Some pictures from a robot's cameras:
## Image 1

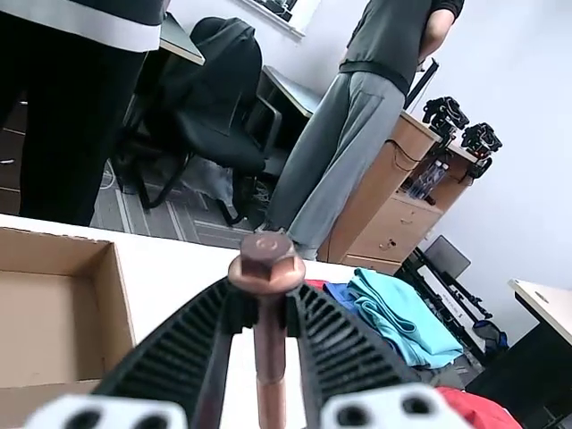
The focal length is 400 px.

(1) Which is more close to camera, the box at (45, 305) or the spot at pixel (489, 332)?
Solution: The box at (45, 305).
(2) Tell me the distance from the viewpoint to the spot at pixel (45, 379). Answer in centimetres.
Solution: 32.3 cm.
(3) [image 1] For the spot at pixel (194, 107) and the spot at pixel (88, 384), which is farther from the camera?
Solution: The spot at pixel (194, 107).
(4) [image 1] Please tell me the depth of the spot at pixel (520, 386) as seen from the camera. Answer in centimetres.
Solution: 156.4 cm.
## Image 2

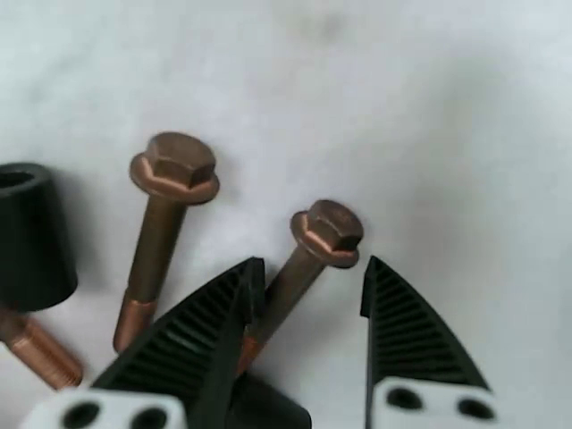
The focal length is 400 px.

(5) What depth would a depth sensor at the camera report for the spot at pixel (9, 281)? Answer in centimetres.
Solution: 10.6 cm.
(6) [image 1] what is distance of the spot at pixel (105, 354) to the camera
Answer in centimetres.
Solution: 36.3 cm.
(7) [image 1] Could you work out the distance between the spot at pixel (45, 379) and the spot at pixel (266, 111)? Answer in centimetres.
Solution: 205.1 cm.
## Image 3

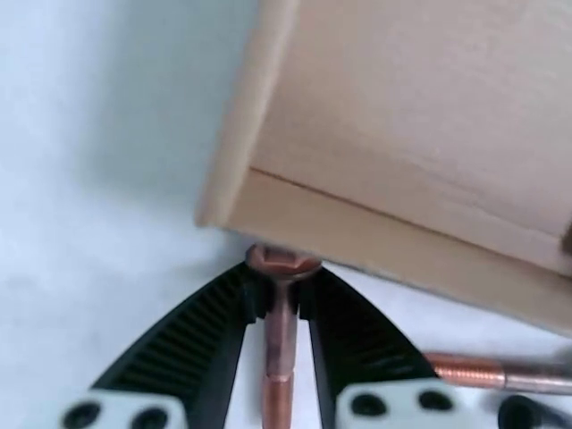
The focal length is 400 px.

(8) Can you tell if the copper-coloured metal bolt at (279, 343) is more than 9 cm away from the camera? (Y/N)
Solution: Y.
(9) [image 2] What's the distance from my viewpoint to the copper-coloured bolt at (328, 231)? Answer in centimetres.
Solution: 12.0 cm.
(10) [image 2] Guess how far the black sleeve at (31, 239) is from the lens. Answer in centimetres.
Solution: 10.4 cm.
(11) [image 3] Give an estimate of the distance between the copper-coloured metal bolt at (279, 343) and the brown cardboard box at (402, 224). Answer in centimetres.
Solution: 5.7 cm.
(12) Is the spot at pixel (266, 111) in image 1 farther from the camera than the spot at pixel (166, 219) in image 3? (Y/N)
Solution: Y.
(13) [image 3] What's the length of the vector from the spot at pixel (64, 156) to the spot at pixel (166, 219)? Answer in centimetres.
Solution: 3.5 cm.
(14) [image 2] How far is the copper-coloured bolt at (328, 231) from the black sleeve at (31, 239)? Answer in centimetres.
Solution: 8.0 cm.
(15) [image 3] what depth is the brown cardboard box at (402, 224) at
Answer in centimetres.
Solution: 13.5 cm.
